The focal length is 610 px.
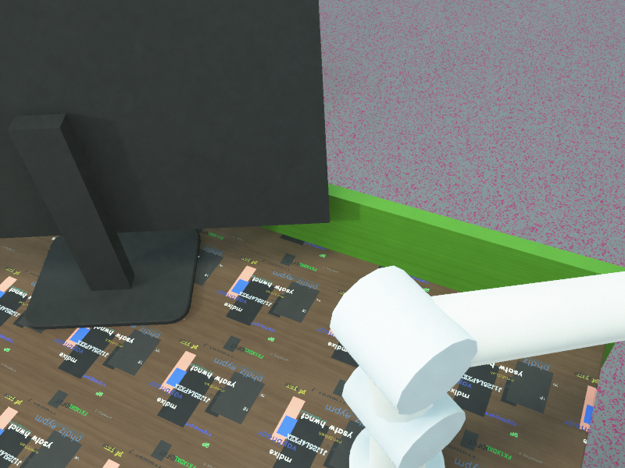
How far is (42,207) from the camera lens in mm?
749

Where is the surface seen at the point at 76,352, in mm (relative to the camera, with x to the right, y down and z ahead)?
(-298, 150, 774)

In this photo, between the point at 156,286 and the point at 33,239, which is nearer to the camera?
the point at 156,286

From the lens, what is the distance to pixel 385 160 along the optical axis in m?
2.110

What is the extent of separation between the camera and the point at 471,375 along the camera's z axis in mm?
720

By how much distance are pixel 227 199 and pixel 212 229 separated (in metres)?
0.176

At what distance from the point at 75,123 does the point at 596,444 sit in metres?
1.308

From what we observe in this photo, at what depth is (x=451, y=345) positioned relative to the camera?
0.403 metres

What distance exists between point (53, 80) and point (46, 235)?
242 mm

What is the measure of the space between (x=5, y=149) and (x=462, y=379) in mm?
584

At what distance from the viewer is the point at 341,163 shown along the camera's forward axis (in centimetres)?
211.2

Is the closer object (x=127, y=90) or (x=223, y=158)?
(x=127, y=90)

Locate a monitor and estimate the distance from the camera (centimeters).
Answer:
[152, 143], 67.8 centimeters

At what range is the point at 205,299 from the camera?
81.9cm

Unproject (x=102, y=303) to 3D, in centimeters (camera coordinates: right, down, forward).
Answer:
(-27.9, 9.2, 81.3)

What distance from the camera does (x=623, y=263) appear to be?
174.4 centimetres

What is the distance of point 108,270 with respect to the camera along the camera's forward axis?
2.613 feet

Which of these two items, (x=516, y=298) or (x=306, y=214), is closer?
(x=516, y=298)
